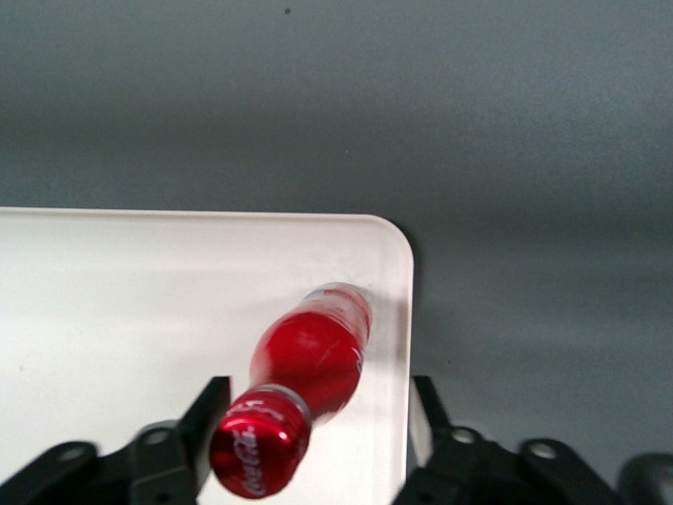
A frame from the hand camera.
<question>Looking at this photo, what's the depth of the surface at (253,140) (centimetres)? Say it as you would aloud.</question>
<answer>Thirty centimetres</answer>
<question>Measure the surface at (362,296) to the surface at (129,49), straight line. Answer in centimetres. Say it as you would aloud.</question>
<answer>Twenty-five centimetres</answer>
<question>camera to the surface at (129,49) distance pls
Answer in centimetres. Say it as you would aloud.</question>
<answer>Thirty centimetres</answer>
<question>How far apart, point to point, are the surface at (155,315) and the surface at (253,140) (centimetres)? Say it as you would aloud.</question>
<answer>Fifteen centimetres</answer>
